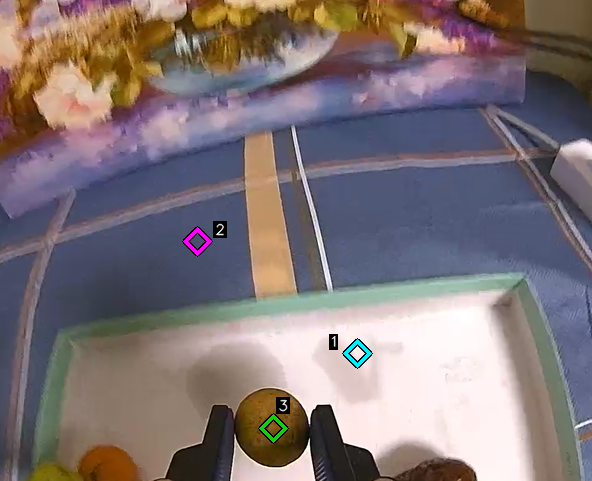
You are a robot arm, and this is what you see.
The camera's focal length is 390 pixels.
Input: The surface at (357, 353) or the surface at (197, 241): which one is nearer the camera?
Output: the surface at (357, 353)
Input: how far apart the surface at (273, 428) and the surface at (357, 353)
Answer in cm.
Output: 9.9 cm
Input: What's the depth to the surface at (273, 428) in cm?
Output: 11.1 cm
